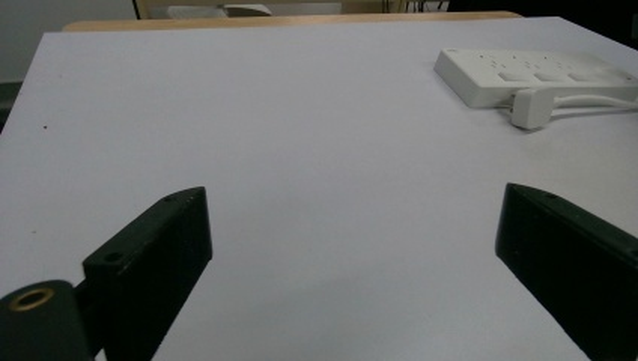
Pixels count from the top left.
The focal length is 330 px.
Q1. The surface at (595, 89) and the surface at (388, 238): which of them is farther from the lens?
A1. The surface at (595, 89).

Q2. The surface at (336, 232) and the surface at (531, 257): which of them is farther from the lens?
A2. The surface at (336, 232).

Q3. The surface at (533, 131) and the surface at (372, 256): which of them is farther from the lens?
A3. The surface at (533, 131).

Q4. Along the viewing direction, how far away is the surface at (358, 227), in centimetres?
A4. Roughly 20.4 cm.

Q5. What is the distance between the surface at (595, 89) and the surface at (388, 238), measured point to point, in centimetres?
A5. Roughly 31.7 cm.

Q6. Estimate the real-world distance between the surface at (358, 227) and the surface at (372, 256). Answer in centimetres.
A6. Roughly 2.1 cm.

